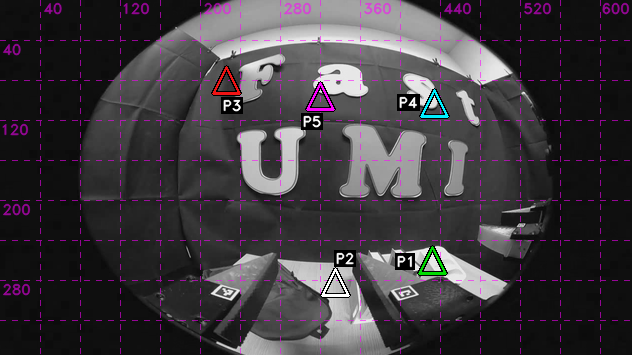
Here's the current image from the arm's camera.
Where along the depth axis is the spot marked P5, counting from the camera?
61.0 centimeters
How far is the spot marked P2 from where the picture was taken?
51.9 centimeters
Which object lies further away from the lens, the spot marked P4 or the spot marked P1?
The spot marked P4
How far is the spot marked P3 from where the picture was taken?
64.1 centimeters
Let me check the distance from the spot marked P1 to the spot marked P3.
134.8 centimeters
